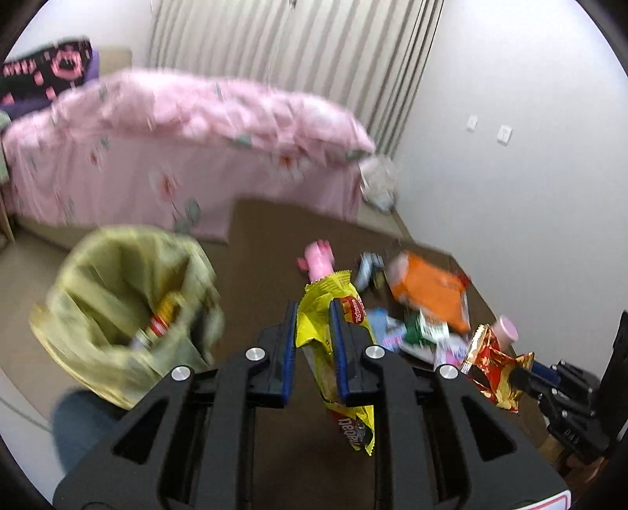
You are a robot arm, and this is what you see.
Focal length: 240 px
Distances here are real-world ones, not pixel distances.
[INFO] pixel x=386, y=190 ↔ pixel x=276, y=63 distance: 154.7 cm.
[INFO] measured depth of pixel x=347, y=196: 58.5 cm.
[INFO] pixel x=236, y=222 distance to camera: 37.0 cm.
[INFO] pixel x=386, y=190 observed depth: 186.7 cm.
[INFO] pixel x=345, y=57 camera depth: 165.8 cm.
